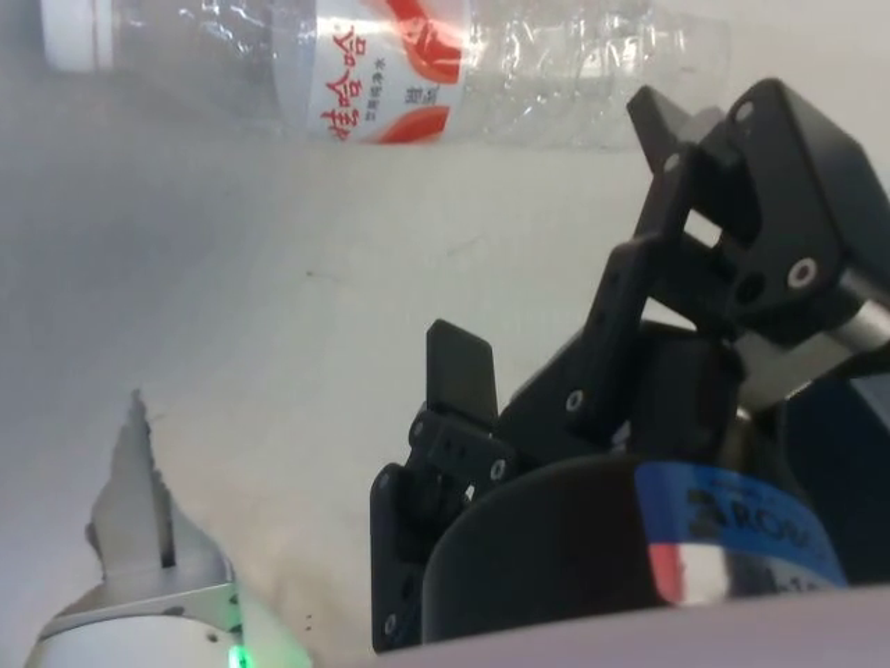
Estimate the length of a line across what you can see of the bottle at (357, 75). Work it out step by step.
Physical size ≈ 19.6 cm
Opposite edges: (143, 75), (723, 75)
Size in pixels = 723 - 143 = 580 px
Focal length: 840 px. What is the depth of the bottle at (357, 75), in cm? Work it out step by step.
Distance from the camera = focal length · physical size / size in pixels = 840 · 19.6 / 580 = 28.4 cm
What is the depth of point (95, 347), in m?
0.38
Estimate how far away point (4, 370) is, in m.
0.37
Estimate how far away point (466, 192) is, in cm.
38.3
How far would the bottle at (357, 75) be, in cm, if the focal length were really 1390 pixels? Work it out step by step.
Distance from the camera = focal length · physical size / size in pixels = 1390 · 19.6 / 580 = 47.0 cm
